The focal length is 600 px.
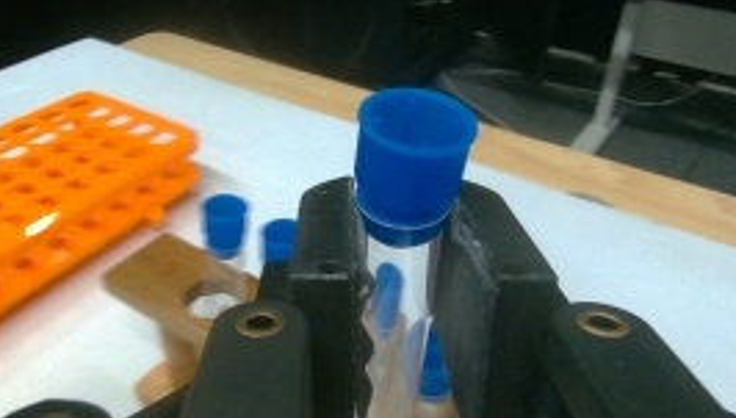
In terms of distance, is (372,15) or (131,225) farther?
(372,15)

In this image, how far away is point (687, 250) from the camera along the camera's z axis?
391 millimetres

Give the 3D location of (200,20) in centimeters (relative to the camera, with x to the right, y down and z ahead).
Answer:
(-48.2, -54.1, 169.4)

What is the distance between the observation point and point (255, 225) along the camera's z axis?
39.8 centimetres

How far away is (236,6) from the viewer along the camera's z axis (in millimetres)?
1660

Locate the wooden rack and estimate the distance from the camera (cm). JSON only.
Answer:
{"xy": [170, 283], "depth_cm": 23.1}

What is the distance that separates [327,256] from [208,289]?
15.8 cm

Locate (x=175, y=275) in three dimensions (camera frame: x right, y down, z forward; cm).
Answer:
(-7.6, 2.6, 23.5)

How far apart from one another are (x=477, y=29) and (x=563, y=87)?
1.354 feet

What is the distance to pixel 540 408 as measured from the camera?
0.07 meters

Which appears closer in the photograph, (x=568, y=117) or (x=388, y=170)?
(x=388, y=170)

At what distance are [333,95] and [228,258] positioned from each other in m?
0.41

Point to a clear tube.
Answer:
[388,325]

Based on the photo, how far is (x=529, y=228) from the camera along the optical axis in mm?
402

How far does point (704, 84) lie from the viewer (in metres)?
1.99

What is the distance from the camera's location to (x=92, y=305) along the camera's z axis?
1.096 ft

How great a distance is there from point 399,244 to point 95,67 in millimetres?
607

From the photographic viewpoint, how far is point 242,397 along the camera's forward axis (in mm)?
58

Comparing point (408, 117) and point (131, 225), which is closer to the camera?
point (408, 117)
